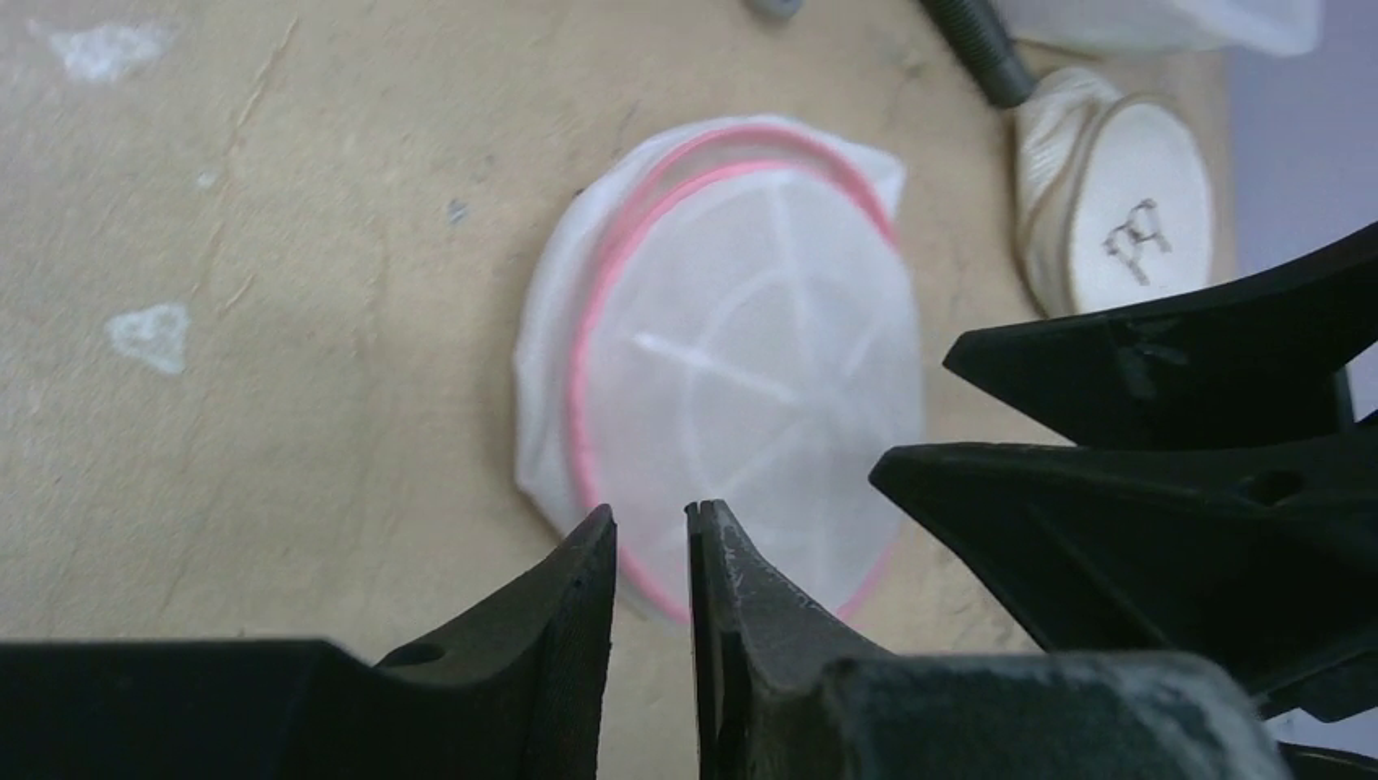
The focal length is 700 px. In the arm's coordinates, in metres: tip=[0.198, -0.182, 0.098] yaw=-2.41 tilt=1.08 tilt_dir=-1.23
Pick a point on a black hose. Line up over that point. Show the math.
Black hose: at (983, 52)
Where the gripper would land: (527, 504)
Gap right in the picture: about 0.242 m
Gap up in the picture: about 0.233 m
Picture right, in the arm's axes = (cos(yaw), sin(yaw)) = (cos(-2.41), sin(-2.41)) = (-0.744, -0.668)
Picture up, in the arm's axes = (-sin(yaw), cos(yaw)) = (0.668, -0.744)
Move = gap right * picture right + gap up * picture up = 0.242 * (-0.744, -0.668) + 0.233 * (0.668, -0.744) = (-0.024, -0.335) m
New position = tip + move = (0.198, -0.182) + (-0.024, -0.335) = (0.174, -0.517) m
Distance to move = sqrt((-0.024)^2 + (-0.335)^2) = 0.336 m
Lined up before the move (within 0.02 m)? 0.336 >= 0.02, so no
